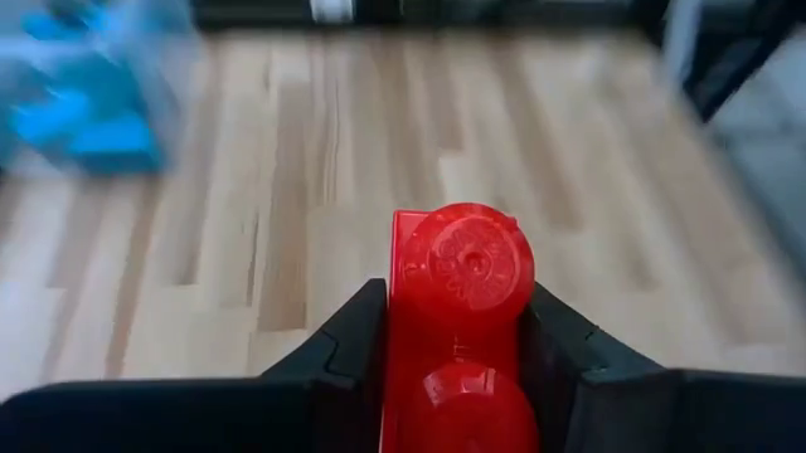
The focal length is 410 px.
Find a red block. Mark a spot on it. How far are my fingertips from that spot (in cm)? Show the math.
Where the fingertips would meet: at (443, 301), depth ≈ 11.0 cm
Red block: at (457, 409), depth ≈ 7.2 cm
Ahead = object depth - fingertip depth = 7.2 - 11.0 = -3.8 cm
Right of the fingertips ≈ -0.1 cm
Down from the fingertips ≈ 1.3 cm
Distance = sqrt(ahead^2 + right^2 + down^2) = sqrt((-3.8)^2 + (-0.1)^2 + 1.3^2) = 4.0 cm
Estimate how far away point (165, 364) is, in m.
0.298
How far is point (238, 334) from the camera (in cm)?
31.3
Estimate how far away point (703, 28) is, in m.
0.559
